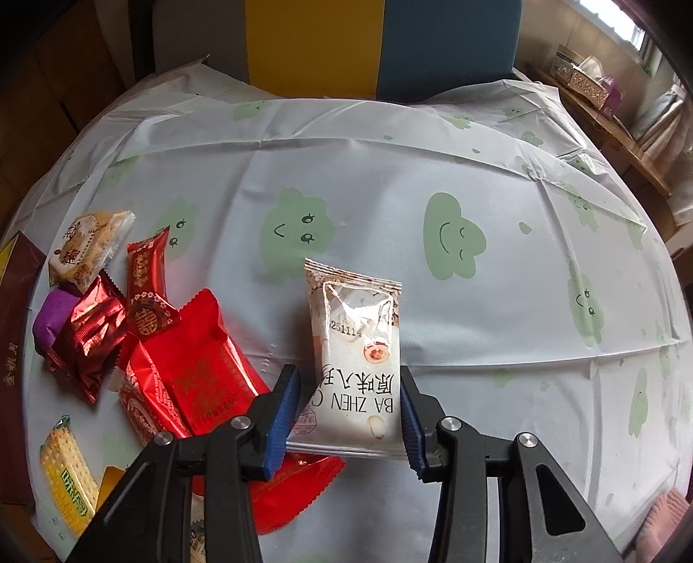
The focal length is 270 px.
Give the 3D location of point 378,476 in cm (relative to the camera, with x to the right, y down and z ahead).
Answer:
(1.6, 8.0, 10.2)

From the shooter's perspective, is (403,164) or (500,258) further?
(403,164)

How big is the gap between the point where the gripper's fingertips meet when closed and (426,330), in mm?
46

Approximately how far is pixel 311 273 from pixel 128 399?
112mm

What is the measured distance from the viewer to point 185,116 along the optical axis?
21.6 centimetres

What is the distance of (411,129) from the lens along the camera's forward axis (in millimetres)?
195

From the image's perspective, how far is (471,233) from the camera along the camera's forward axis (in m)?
0.15

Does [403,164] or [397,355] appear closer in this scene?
[397,355]

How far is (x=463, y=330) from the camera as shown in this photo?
13.0 cm

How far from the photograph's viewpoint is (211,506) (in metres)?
0.04

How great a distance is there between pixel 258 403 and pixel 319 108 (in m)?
0.25

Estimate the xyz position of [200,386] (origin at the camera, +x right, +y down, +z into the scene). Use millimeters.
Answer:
(-65, 38, 103)

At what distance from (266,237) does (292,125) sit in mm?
124

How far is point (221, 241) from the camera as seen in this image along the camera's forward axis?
5.76 inches

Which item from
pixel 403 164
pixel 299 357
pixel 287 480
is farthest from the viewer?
pixel 403 164

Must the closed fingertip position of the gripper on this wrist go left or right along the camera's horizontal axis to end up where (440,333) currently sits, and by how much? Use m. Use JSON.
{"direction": "right", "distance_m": 0.048}

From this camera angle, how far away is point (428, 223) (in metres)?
0.15

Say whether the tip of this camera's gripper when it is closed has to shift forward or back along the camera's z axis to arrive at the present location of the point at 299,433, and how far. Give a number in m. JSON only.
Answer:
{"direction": "back", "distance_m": 0.037}

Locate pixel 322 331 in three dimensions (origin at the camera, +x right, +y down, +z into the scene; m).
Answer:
(-0.009, 0.012, 0.105)

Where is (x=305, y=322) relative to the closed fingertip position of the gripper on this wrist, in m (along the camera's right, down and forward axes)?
(-0.020, -0.026, 0.000)

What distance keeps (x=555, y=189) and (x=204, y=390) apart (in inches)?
12.46

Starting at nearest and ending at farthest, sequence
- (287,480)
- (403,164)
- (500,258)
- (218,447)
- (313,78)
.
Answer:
1. (218,447)
2. (287,480)
3. (500,258)
4. (403,164)
5. (313,78)

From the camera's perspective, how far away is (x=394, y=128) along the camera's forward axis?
194mm

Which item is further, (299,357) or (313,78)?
(313,78)

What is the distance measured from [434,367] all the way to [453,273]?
56 mm

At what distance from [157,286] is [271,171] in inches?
4.33

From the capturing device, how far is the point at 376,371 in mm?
101
